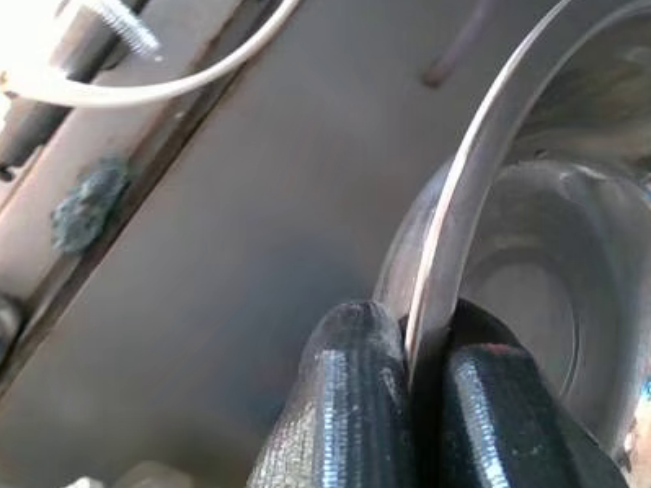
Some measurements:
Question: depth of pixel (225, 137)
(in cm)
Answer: 40

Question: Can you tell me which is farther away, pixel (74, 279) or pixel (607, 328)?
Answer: pixel (74, 279)

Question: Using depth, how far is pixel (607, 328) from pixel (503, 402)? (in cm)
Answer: 11

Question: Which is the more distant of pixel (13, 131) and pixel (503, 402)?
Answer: pixel (13, 131)

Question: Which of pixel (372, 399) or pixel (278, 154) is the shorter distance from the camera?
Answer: pixel (372, 399)

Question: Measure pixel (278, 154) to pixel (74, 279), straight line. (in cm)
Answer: 14

